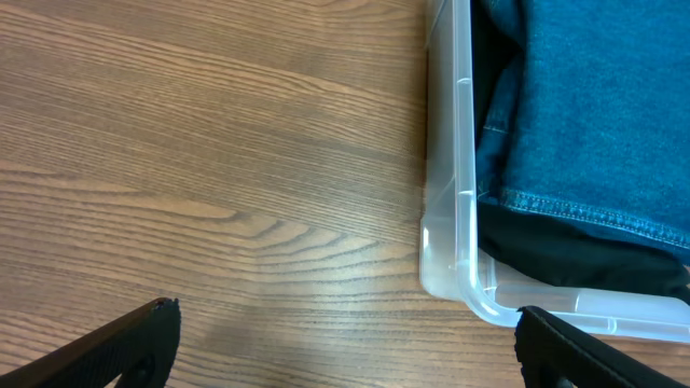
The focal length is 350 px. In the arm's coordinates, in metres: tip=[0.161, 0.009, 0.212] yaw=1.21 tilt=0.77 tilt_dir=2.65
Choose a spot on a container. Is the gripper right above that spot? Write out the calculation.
Container: at (464, 276)
Going straight down, the gripper lands at: (312, 310)
Error right in the picture ≈ 0.085 m
Error up in the picture ≈ 0.020 m
Picture right, in the arm's axes = (cos(yaw), sin(yaw)) = (cos(1.21), sin(1.21)) = (0.353, 0.936)
Picture up, in the arm's axes = (-sin(yaw), cos(yaw)) = (-0.936, 0.353)
Move = error right × picture right + error up × picture up = 0.085 × (0.353, 0.936) + 0.020 × (-0.936, 0.353) = (0.011, 0.087) m
New position = tip + move = (0.161, 0.009) + (0.011, 0.087) = (0.172, 0.096) m
Length of the move = √(0.011² + 0.087²) = 0.088 m
Lined up (within 0.02 m)? 0.088 ≥ 0.02, so no
